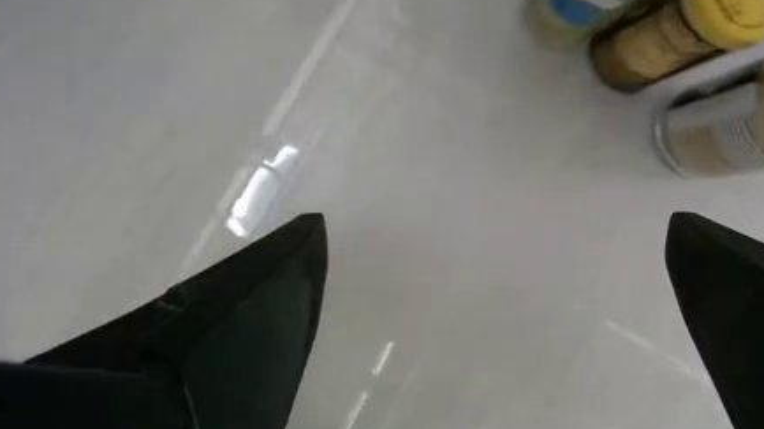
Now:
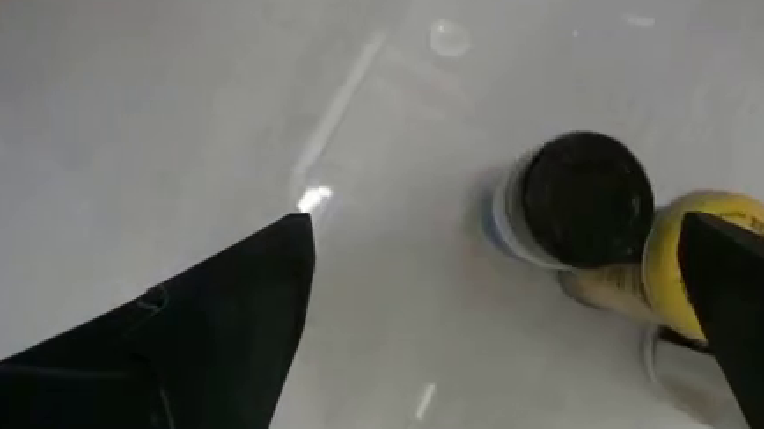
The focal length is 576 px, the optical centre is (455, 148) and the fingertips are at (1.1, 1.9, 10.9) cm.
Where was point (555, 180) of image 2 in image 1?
out of view
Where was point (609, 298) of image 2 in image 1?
[649, 59]
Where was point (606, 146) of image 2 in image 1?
out of view
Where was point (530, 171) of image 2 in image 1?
out of view
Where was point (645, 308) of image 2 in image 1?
[682, 41]
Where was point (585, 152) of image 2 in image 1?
out of view
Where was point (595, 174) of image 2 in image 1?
out of view
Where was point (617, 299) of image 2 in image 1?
[652, 54]
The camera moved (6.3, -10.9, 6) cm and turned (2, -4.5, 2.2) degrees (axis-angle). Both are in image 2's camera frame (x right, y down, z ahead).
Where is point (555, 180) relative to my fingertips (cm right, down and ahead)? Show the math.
Match in image 1: out of view, so can't triangulate
Depth by eye ≈ 18.7 cm
Right of the camera = (x − centre x) × depth ÷ focal length = (555 − 455) × 18.7 ÷ 576 = 3.2 cm
Down from the camera = (y − centre y) × depth ÷ focal length = (180 − 148) × 18.7 ÷ 576 = 1.0 cm
From the fingertips = (right, down, depth) − fingertips = (3.2, 1.0, 18.7) − (1.1, 1.9, 10.9) = (2.1, -0.9, 7.8) cm
Between the fingers? no
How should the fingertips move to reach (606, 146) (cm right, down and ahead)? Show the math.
Match in image 1: out of view, so can't triangulate
Depth by eye ≈ 19.1 cm
Right of the camera = (x − centre x) × depth ÷ focal length = (606 − 455) × 19.1 ÷ 576 = 5.0 cm
Down from the camera = (y − centre y) × depth ÷ focal length = (146 − 148) × 19.1 ÷ 576 = -0.1 cm
From the fingertips = (right, down, depth) − fingertips = (5.0, -0.1, 19.1) − (1.1, 1.9, 10.9) = (3.9, -2.0, 8.2) cm
Between the fingers? no
